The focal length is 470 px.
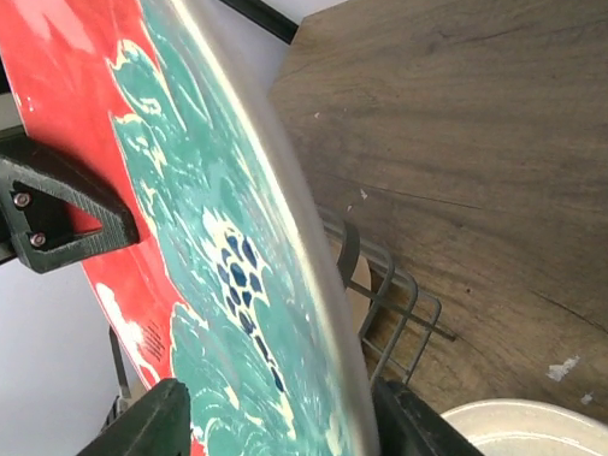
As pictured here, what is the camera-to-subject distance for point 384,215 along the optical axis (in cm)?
39.7

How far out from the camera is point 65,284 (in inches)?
30.27

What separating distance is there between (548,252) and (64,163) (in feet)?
0.83

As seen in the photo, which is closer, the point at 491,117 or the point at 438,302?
the point at 438,302

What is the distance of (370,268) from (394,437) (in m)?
0.31

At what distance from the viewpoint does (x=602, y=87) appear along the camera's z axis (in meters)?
0.28

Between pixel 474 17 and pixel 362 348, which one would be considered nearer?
pixel 362 348

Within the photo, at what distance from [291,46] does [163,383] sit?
74.1 centimetres

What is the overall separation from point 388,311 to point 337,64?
0.35 m

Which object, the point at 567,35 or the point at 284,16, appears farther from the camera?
the point at 284,16

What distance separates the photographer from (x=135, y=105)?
138 millimetres

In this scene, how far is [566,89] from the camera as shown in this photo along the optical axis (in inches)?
11.70

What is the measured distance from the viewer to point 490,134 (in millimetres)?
334

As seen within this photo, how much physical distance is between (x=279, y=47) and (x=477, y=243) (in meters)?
0.63

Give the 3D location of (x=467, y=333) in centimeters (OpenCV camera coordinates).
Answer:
(9.8, 6.4, 28.8)

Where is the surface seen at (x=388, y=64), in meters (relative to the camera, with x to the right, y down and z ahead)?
(0.085, -0.166, 0.486)

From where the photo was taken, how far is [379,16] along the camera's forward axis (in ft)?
1.77

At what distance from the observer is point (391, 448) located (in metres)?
0.08

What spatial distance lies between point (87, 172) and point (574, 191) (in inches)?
9.90

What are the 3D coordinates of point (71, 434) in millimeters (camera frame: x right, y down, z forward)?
(-435, 389, 840)

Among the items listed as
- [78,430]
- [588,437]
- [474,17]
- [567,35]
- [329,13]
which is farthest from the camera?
[78,430]

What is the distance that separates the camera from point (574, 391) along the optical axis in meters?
0.23

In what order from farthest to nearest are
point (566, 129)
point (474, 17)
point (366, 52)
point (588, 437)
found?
point (366, 52) → point (474, 17) → point (566, 129) → point (588, 437)
